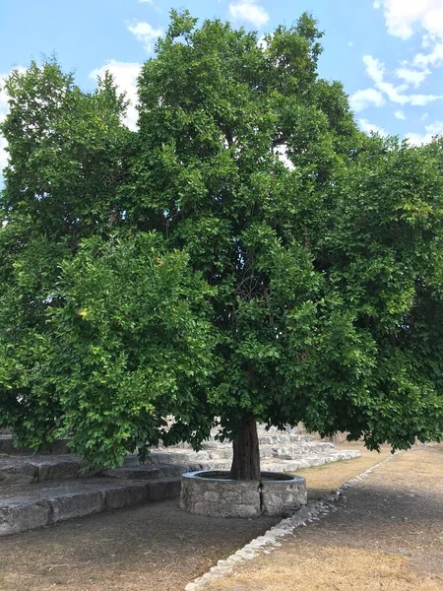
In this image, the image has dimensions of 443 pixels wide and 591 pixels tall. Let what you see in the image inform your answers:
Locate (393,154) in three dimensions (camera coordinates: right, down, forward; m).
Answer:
(2.43, -2.00, 7.44)

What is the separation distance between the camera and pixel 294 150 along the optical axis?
9.23 m

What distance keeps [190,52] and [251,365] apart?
4.86m

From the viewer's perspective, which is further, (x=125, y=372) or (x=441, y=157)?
(x=441, y=157)

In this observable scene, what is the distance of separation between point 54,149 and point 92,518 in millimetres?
6025

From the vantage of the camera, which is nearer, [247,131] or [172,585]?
[172,585]

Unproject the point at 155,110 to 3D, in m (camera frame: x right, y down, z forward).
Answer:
(-1.02, -2.82, 8.04)

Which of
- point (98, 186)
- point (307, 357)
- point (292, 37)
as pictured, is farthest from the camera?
point (292, 37)

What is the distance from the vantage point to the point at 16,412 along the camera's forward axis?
7008 millimetres

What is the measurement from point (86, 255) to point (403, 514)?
24.5 ft

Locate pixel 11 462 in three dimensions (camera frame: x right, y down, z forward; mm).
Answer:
(-4358, 3460, 10906)

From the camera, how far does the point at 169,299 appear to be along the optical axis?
19.3 feet

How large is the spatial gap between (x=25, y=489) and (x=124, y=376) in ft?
17.7

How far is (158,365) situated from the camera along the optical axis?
18.9ft

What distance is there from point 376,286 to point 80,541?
18.0 ft

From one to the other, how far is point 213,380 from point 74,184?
140 inches

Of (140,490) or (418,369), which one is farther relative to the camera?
(140,490)

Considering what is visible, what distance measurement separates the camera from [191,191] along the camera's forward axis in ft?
23.6

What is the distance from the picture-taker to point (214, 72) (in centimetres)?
803

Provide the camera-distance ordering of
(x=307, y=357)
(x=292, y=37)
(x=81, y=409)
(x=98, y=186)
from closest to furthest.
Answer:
1. (x=81, y=409)
2. (x=307, y=357)
3. (x=98, y=186)
4. (x=292, y=37)

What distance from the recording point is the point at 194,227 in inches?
288

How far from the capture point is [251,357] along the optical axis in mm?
6738

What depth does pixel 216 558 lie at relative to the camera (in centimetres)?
671
